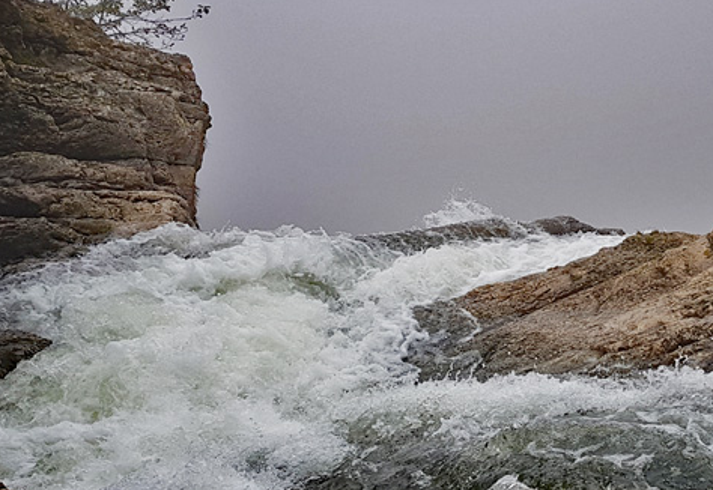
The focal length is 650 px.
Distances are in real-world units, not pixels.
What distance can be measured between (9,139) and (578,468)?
42.8 feet

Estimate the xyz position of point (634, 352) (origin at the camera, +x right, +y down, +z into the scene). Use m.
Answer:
(3.40, 1.31, 7.49)

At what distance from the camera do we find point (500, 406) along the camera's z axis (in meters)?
6.84

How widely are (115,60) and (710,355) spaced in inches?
590

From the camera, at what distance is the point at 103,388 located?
8129 mm

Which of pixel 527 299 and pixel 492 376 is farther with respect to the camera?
pixel 527 299

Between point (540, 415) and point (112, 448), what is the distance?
14.4 ft

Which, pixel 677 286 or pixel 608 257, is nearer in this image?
pixel 677 286

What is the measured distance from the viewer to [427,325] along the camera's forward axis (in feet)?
35.0

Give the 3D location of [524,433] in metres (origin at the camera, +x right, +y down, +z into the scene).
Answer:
(1.58, 1.78, 5.82)

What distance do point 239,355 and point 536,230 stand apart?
10.1 m

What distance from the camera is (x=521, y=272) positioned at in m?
12.8

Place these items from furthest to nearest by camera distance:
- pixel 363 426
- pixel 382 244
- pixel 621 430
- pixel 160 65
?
pixel 160 65, pixel 382 244, pixel 363 426, pixel 621 430

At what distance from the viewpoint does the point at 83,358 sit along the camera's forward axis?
28.6 ft

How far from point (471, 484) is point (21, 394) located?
18.7ft

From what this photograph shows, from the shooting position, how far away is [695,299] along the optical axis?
26.5 feet

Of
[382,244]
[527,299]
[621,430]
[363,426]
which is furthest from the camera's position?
[382,244]

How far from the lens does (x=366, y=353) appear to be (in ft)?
32.0

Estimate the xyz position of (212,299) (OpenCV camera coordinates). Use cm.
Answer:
(-230, 93, 1098)

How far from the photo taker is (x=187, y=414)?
769 cm

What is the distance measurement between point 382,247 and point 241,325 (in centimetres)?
475

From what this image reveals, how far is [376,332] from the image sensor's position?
10427 mm

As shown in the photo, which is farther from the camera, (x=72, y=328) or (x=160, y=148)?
(x=160, y=148)
